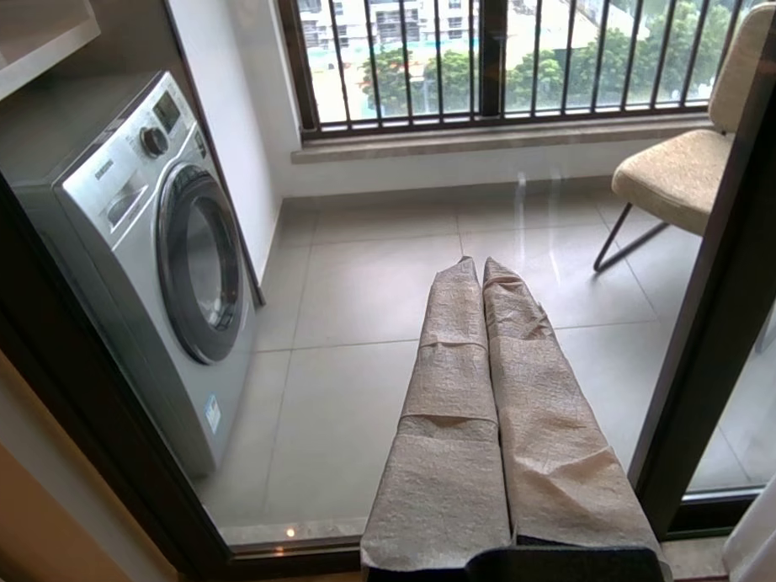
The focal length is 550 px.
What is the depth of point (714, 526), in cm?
122.0
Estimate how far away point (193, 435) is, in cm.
125.3
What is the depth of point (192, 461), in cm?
130.4
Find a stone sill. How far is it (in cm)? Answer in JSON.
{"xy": [654, 127], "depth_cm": 204.8}
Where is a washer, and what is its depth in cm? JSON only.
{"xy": [97, 148], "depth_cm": 95.0}
